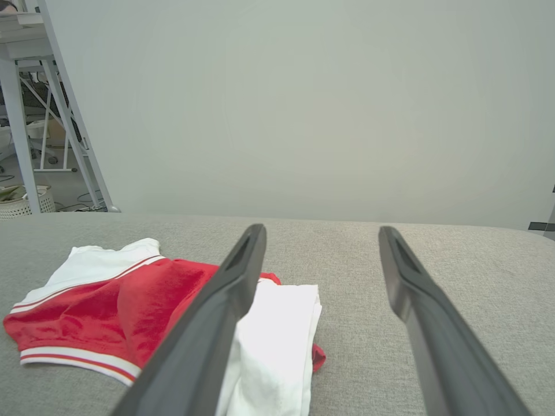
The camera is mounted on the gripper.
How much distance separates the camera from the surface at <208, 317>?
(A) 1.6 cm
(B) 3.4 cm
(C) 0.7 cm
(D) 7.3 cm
(D)
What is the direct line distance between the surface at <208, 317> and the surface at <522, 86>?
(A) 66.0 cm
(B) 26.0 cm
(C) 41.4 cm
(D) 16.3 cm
(A)
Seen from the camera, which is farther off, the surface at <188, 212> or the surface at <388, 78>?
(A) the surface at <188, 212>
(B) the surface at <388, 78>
(A)
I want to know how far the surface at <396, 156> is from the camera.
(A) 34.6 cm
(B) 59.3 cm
(B)
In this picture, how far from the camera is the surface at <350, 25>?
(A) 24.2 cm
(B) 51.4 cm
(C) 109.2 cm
(B)
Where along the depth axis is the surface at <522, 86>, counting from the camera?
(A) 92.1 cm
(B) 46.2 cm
(B)
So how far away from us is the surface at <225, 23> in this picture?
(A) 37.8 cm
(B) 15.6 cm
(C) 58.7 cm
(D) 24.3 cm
(C)
